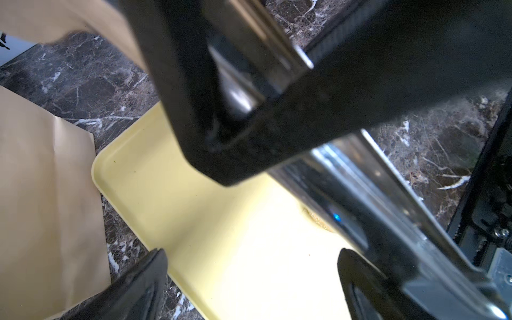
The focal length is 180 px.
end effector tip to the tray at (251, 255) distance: 150 millimetres.
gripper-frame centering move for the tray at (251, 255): 1 millimetre to the left / 121 millimetres down.
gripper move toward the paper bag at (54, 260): 196 millimetres to the left / 78 millimetres down / 52 millimetres forward.
